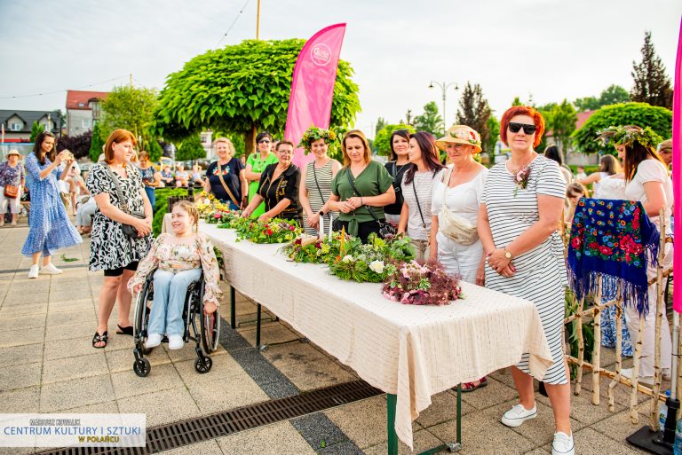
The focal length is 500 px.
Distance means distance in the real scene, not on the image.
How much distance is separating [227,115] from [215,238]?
14.0 ft

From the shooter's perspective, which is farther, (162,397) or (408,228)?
(408,228)

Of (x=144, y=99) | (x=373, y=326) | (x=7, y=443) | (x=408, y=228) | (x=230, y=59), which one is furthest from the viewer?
(x=144, y=99)

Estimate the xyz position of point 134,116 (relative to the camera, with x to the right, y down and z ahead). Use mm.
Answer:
(-16972, -9125, 41312)

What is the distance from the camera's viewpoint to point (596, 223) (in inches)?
131

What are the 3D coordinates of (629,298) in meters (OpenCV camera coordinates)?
(1.85, 0.46, 3.23)

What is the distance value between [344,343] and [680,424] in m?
1.72

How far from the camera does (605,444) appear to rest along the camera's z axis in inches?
112

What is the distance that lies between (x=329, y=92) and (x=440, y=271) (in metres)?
5.30

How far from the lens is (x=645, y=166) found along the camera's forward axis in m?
3.61

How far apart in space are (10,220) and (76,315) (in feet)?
38.2

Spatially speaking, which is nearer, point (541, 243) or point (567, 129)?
point (541, 243)

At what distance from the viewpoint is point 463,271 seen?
3.42 meters

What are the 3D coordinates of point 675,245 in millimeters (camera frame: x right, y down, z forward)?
(1796, 95, 2699)

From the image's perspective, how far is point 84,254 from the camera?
368 inches

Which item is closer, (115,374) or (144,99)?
(115,374)

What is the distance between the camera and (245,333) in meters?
4.90

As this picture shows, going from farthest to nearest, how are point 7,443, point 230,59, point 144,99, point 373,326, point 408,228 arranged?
point 144,99 > point 230,59 > point 408,228 > point 7,443 > point 373,326

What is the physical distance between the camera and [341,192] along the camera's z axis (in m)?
4.47

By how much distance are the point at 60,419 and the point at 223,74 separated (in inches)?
250

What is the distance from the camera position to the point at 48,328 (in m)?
4.95

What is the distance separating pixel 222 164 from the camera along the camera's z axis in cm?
702

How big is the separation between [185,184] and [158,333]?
39.7 feet
